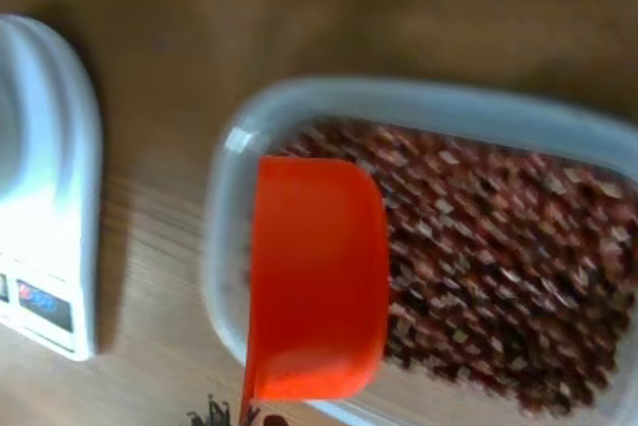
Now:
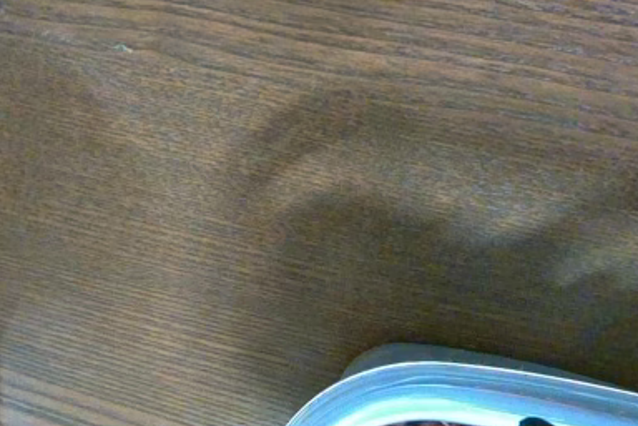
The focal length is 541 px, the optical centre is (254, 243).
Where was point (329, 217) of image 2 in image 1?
[327, 45]
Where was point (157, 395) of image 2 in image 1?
hidden
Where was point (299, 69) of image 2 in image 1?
out of view
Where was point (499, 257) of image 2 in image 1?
[450, 65]
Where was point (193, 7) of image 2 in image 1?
out of view
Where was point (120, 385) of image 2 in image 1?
[195, 185]
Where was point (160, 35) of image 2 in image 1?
out of view
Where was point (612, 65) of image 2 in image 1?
out of view
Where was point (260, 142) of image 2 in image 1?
out of view
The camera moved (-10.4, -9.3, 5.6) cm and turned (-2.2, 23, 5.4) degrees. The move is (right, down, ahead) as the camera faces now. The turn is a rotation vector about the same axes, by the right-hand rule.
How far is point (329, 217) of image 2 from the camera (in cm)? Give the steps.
Match in image 1: (327, 45)
Lens distortion: small
With the camera's turn undone = (327, 45) rotated by (2.2, -23, -5.4) degrees = (84, 18)
Parallax in x = 84 - 329 = -245 px
Pixels from centre = 84 - 254 = -170 px
Depth = (focal length * move right - pixels from centre * move ahead) / parallax = (541 * (-10.4) - (-170) * 5.6) / (-245) = (-5626.4 - (-952)) / (-245) = -4674.4 / (-245) = 19.1 cm
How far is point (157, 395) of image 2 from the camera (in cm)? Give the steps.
Match in image 1: hidden, so can't triangulate
Depth ≈ 21.7 cm
